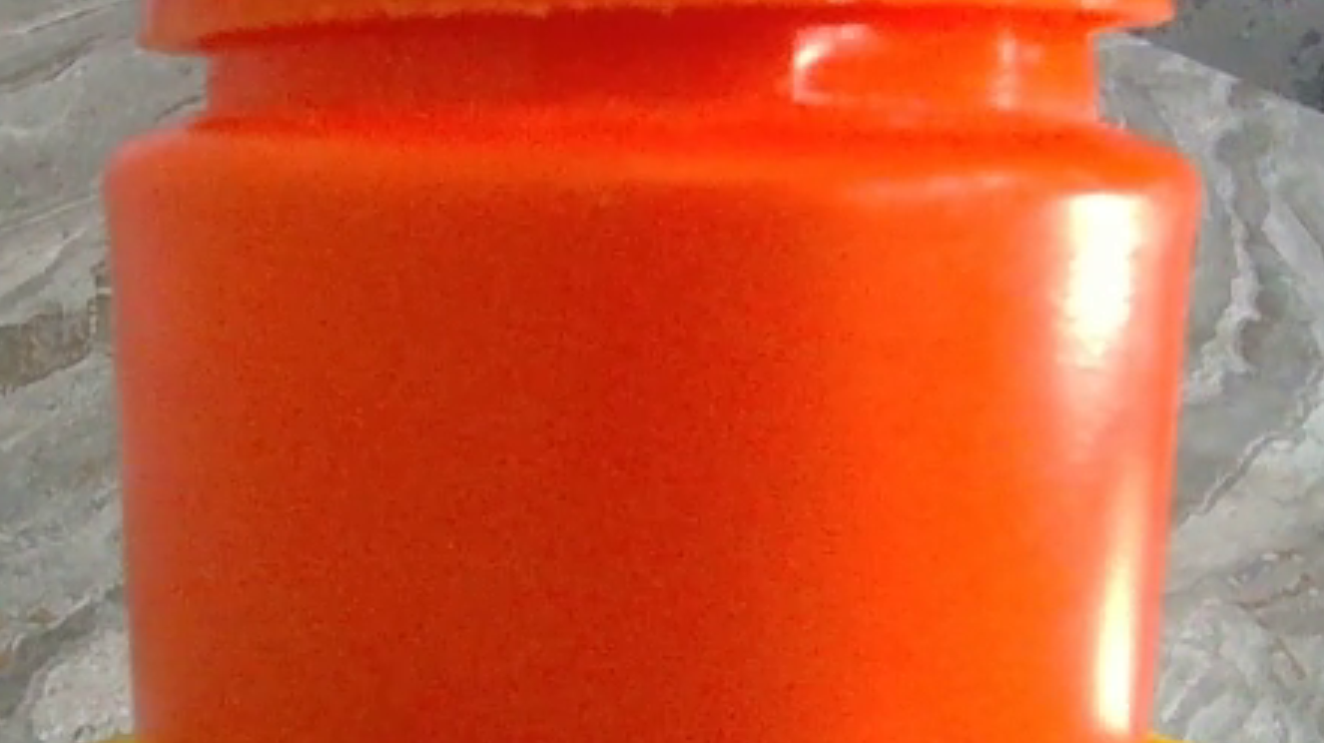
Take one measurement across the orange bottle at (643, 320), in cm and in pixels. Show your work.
Actual size ≈ 4.9 cm
Endpoints: (115, 320), (1184, 320)
Size in the image = 1184 - 115 = 1069 px
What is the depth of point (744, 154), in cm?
4.4
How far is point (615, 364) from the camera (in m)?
0.044
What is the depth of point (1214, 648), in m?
0.387
